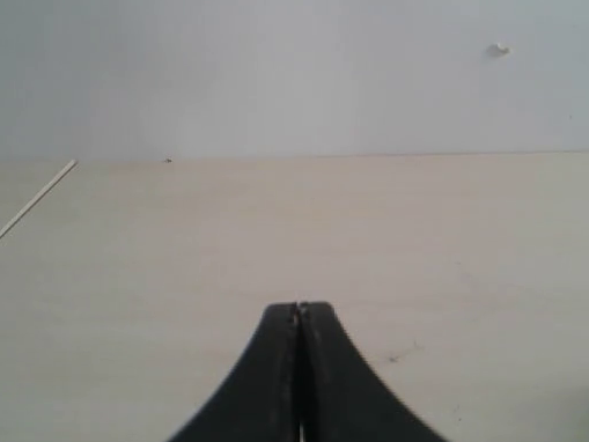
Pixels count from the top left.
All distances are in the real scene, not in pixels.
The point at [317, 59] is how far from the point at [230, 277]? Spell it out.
Two hundred seventy-four millimetres.
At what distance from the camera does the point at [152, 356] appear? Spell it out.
Four hundred ten millimetres.
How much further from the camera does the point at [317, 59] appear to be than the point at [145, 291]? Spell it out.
One hundred forty-three millimetres.
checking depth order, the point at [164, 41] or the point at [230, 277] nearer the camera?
The point at [230, 277].
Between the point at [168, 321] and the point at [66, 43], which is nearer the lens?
The point at [168, 321].
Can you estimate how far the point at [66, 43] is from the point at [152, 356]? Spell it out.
Four hundred one millimetres.
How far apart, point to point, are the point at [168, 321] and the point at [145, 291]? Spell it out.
Forty-eight millimetres.
